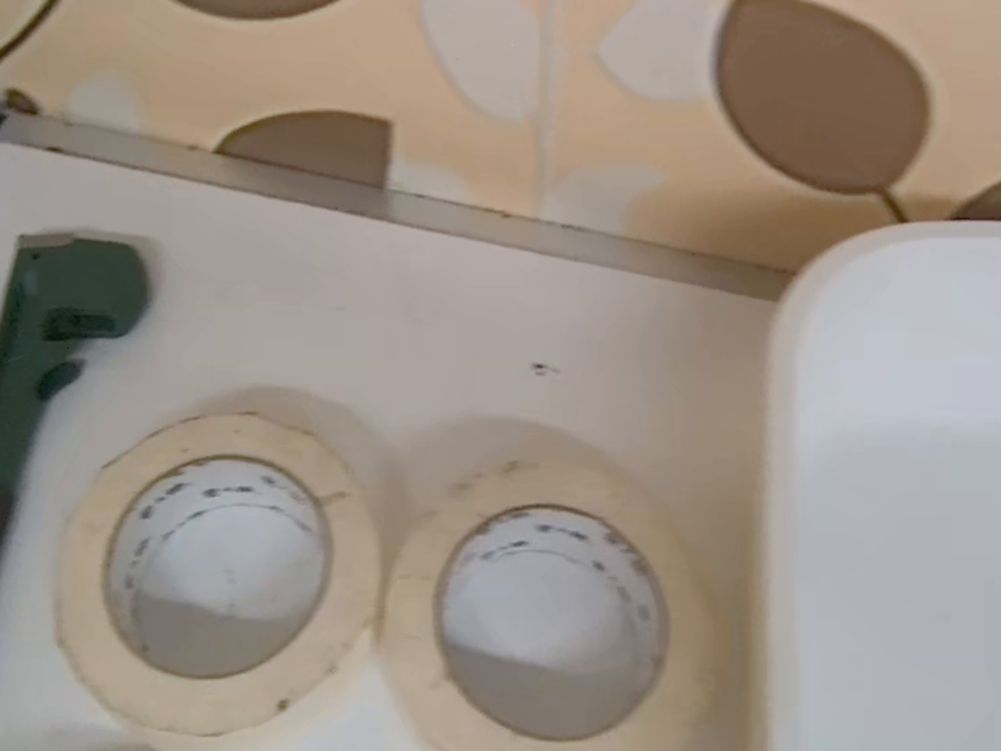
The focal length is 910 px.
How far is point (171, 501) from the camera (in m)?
0.350
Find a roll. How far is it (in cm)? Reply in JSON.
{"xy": [210, 466], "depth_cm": 34.6}
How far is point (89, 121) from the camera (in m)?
0.497
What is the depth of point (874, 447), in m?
0.383
